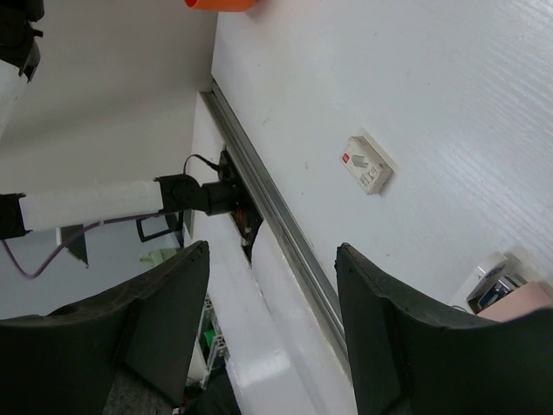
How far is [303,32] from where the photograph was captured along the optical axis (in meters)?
0.406

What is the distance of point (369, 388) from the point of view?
0.088m

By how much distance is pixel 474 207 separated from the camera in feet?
0.815

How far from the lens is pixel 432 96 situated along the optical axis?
0.265 m

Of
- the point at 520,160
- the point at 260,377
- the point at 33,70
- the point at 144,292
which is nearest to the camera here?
the point at 144,292

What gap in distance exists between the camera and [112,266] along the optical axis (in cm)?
114.8

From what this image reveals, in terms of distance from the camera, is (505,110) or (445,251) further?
(445,251)

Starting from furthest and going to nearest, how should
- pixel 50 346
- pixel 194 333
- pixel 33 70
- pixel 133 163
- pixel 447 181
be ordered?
pixel 133 163 → pixel 33 70 → pixel 447 181 → pixel 194 333 → pixel 50 346

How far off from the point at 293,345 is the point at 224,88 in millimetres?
484

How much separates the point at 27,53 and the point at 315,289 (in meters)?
0.521

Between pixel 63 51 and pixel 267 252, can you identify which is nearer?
pixel 267 252

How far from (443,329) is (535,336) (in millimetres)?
15

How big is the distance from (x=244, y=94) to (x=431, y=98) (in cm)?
38.2

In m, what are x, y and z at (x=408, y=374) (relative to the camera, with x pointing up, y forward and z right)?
(-0.030, 0.061, 0.024)

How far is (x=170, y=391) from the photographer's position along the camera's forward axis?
10.1 cm

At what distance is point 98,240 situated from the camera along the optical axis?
43.23 inches

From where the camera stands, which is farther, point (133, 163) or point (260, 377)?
point (133, 163)

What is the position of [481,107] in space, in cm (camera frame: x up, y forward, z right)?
(7.0, 23.2, 14.2)

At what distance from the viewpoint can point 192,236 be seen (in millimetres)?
1091

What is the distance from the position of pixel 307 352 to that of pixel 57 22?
0.694 metres

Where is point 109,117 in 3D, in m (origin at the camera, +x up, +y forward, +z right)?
(0.200, 0.759, -0.369)

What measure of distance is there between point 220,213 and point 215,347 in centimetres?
49.1

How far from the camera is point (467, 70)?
0.236 meters
